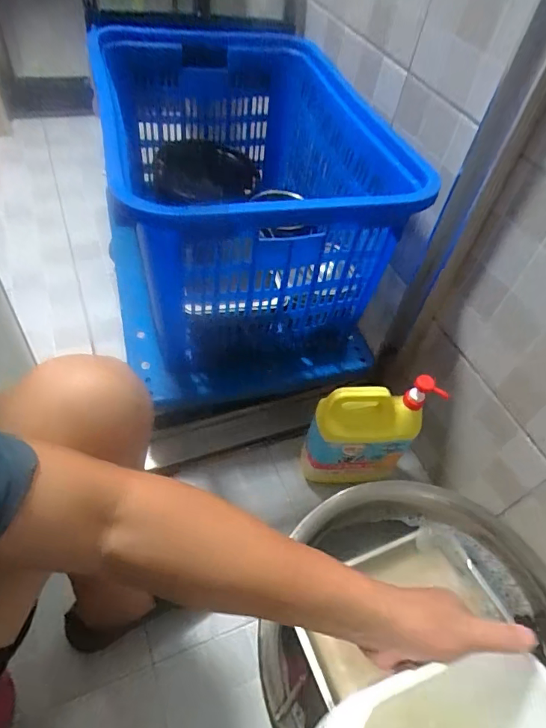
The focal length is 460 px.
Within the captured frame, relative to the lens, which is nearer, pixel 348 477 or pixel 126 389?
pixel 126 389

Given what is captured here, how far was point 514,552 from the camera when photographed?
0.739 m

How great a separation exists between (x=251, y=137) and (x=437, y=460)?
93.3 centimetres

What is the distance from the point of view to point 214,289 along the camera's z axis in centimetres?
70.3

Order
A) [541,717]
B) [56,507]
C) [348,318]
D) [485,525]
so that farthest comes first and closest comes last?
[348,318]
[485,525]
[541,717]
[56,507]

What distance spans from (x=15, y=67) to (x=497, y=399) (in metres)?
2.386

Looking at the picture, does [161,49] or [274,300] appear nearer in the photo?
[274,300]

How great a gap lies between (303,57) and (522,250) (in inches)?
28.72

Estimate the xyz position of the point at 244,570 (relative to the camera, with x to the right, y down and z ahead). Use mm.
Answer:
(-24, 171, 382)

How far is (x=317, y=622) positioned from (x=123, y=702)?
1.530 feet

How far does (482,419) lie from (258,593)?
1.891ft

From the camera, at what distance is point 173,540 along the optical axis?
1.241 feet

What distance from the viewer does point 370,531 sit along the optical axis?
0.793 m

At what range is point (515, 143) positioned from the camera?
57.9 cm

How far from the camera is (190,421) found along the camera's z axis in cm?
91.2

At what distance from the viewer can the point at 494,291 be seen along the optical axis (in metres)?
0.720

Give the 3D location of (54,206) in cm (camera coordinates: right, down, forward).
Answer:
(-67.3, -48.6, 143.1)

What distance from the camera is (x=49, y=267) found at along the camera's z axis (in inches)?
48.87

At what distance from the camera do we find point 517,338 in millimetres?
708

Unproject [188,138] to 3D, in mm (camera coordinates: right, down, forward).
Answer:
(-214, -574, 1179)

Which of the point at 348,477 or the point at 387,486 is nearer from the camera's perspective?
the point at 387,486

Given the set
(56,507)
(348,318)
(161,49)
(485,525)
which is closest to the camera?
(56,507)

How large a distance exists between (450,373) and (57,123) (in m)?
1.736
